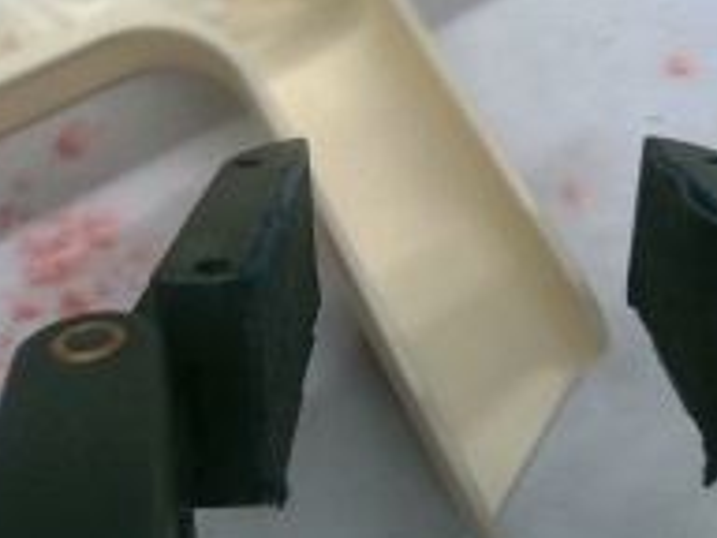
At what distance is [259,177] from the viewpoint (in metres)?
0.09

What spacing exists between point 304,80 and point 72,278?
46 millimetres

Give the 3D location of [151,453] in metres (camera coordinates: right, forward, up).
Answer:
(-0.015, 0.062, -0.014)

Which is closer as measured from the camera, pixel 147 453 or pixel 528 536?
pixel 147 453

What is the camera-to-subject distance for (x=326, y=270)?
12.4cm

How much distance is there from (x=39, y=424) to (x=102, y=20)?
6.8cm

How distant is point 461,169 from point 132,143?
0.166 ft

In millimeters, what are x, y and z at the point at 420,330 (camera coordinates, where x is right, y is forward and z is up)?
(10, 122, -9)

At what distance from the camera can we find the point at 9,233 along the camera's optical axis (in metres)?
0.12

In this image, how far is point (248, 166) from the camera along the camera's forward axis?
0.316 feet

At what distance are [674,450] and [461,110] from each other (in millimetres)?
62

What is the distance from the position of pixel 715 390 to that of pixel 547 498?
0.146 feet

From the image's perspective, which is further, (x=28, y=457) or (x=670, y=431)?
(x=670, y=431)

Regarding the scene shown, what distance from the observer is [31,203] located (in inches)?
4.90

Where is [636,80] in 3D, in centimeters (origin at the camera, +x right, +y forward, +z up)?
(4.6, 12.9, 3.1)

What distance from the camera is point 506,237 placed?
125 millimetres

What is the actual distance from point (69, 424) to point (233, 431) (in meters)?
0.02

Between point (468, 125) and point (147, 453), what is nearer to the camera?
point (147, 453)

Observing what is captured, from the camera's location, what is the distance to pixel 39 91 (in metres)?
0.12

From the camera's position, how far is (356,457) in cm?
12.0

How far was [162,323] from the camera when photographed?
7.6 centimetres
